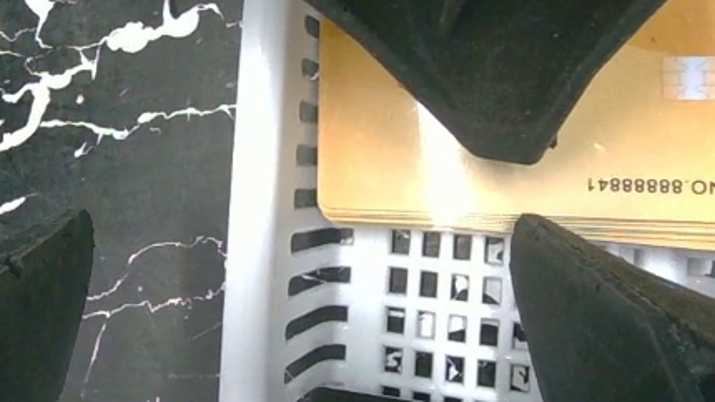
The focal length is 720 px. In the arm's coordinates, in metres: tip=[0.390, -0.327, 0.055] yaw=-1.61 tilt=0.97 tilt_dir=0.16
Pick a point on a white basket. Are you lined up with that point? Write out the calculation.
White basket: pixel (364, 311)
Where the gripper would land if it went straight down: (298, 230)
Offset right in the picture ≈ 0.007 m
Offset up in the picture ≈ -0.021 m
Picture right, in the arm's axes = (cos(yaw), sin(yaw)) = (cos(-1.61), sin(-1.61)) = (-0.039, -0.999)
Picture up, in the arm's axes = (-sin(yaw), cos(yaw)) = (0.999, -0.039)
Move = offset right * picture right + offset up * picture up = 0.007 * (-0.039, -0.999) + (-0.021) * (0.999, -0.039) = (-0.021, -0.006) m
Target = tip + move = (0.390, -0.327) + (-0.021, -0.006) = (0.369, -0.333) m
Length of the move = sqrt((-0.021)^2 + (-0.006)^2) = 0.022 m
Lined up (within 0.02 m)? 0.022 >= 0.02, so no
